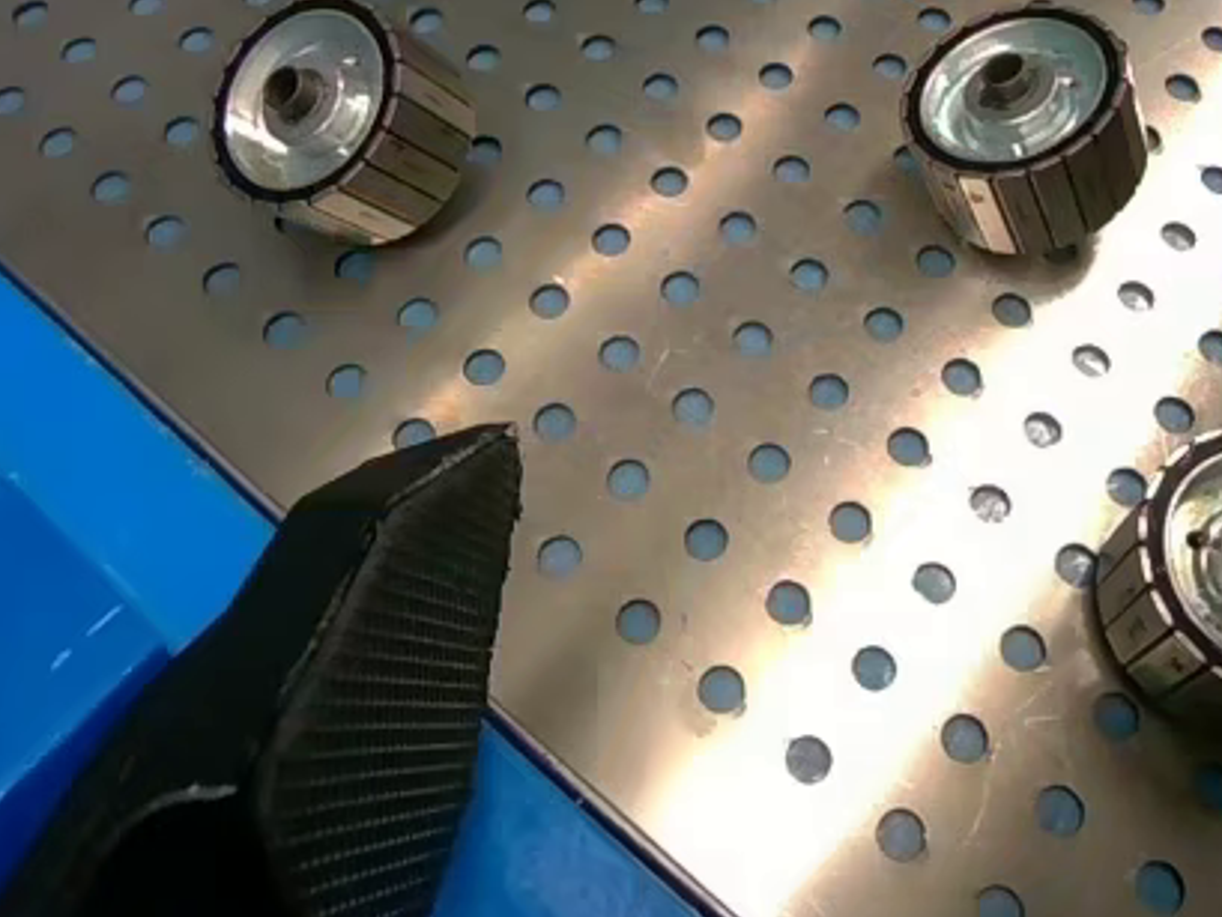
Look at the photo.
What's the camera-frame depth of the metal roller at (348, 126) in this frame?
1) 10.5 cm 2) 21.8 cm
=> 2
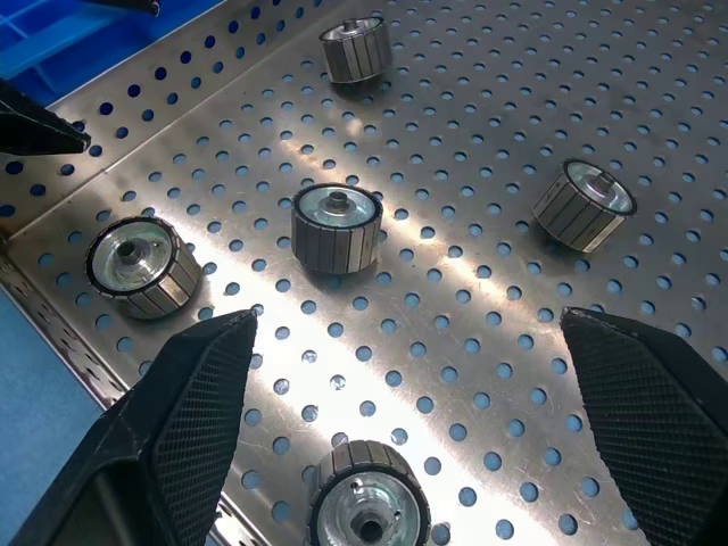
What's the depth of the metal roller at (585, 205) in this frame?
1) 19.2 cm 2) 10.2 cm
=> 1
